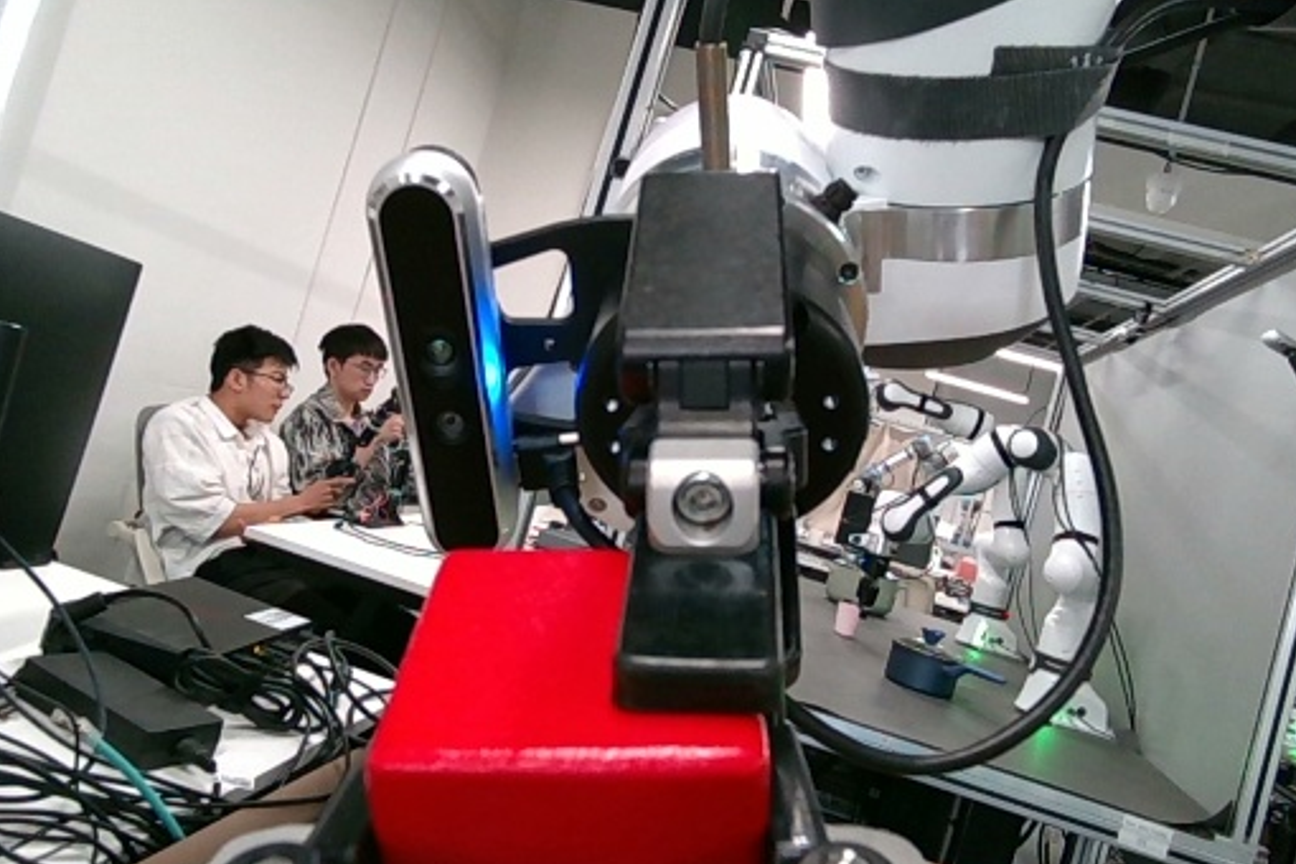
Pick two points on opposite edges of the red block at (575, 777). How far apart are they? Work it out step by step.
True span ≈ 5.0 cm
Opposite edges: (369, 777), (768, 777)
Span in pixels = 768 − 369 = 399 px
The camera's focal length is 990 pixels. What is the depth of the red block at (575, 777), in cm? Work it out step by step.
Distance = focal length × true span / span in pixels = 990 × 5.0 / 399 = 12.4 cm
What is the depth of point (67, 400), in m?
0.948
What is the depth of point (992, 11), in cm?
29.7
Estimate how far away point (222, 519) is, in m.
2.367
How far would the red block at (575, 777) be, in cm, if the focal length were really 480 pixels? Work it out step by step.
Distance = focal length × true span / span in pixels = 480 × 5.0 / 399 = 6.0 cm
